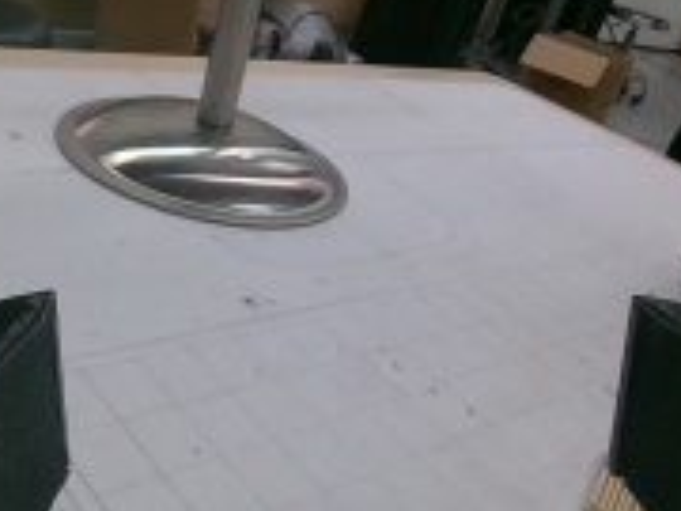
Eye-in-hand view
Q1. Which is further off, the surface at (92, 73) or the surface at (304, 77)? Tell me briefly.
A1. It's the surface at (304, 77).

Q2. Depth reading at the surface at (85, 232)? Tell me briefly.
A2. About 317 mm.

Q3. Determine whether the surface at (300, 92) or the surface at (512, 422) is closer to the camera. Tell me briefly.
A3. The surface at (512, 422), by the look of it.

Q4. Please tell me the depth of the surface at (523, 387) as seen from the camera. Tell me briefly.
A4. Depth: 313 mm.

